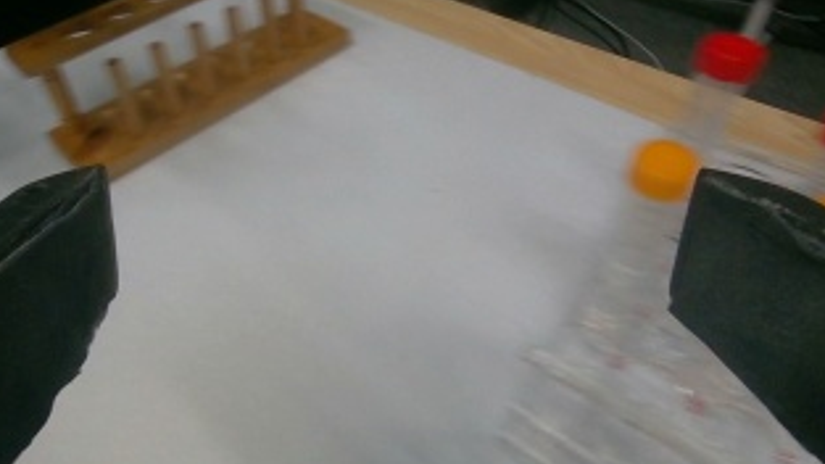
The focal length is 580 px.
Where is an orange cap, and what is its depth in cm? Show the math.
Location: (665, 162)
Edges: (651, 198), (674, 142)
Apparent size = √((674 - 651)² + (198 - 142)²) = 61 px
Physical size ≈ 2.1 cm
Distance = focal length · physical size / apparent size = 580 · 2.1 / 61 = 20.0 cm
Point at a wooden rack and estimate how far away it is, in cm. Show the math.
Location: (114, 135)
Edges: (59, 112), (305, 2)
Apparent size = √((305 - 59)² + (112 - 2)²) = 269 px
Physical size ≈ 19.9 cm
Distance = focal length · physical size / apparent size = 580 · 19.9 / 269 = 42.9 cm
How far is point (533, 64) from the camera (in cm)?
48.6
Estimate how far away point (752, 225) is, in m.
0.073
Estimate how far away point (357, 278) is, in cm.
31.1
